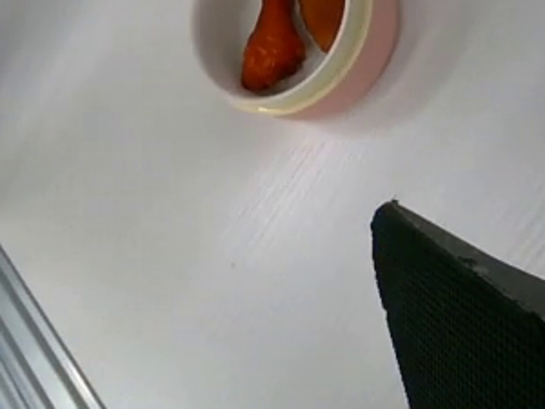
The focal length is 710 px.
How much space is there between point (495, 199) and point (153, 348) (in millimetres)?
254

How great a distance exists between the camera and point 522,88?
37.0cm

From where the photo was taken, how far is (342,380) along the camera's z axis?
0.421 meters

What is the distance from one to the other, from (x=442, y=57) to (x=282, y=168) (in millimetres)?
116

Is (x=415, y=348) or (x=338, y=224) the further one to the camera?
(x=338, y=224)

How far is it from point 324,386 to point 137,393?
0.152 meters

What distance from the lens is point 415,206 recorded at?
40.1 centimetres

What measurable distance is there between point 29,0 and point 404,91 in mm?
372

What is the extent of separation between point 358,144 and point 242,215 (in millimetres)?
92

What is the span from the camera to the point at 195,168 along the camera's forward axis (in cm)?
48.9

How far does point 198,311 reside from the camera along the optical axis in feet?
1.582

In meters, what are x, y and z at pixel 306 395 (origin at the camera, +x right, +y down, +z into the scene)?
(0.018, 0.110, 0.435)

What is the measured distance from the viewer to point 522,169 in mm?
370

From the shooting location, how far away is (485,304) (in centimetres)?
10.5

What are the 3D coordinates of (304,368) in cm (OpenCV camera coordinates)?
(1.7, 9.4, 43.6)

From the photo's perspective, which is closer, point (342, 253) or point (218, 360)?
point (342, 253)

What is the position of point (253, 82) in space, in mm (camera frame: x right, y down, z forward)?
(-11, -71, 415)

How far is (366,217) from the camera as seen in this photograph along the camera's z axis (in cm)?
41.6

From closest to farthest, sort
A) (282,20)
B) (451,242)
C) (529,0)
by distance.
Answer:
(451,242) < (529,0) < (282,20)

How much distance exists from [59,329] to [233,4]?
0.296 metres

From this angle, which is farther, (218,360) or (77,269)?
(77,269)

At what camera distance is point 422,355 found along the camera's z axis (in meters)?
0.130

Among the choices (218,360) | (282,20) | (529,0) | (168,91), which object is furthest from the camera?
(168,91)
